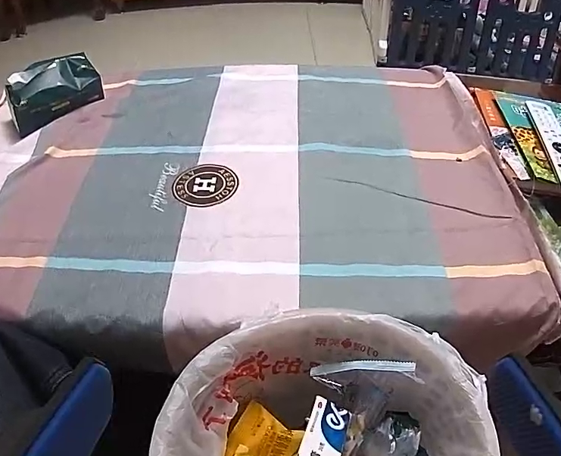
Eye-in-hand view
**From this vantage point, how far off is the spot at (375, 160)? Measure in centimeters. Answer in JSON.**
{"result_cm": 60.4}

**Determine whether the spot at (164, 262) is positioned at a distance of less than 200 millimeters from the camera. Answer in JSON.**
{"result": false}

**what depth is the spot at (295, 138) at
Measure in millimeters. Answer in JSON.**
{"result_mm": 639}

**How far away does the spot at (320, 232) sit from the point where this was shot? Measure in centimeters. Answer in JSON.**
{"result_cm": 51.3}

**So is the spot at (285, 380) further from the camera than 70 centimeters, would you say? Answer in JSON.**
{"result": false}

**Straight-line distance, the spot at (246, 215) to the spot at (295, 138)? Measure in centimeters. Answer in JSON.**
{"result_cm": 16.3}

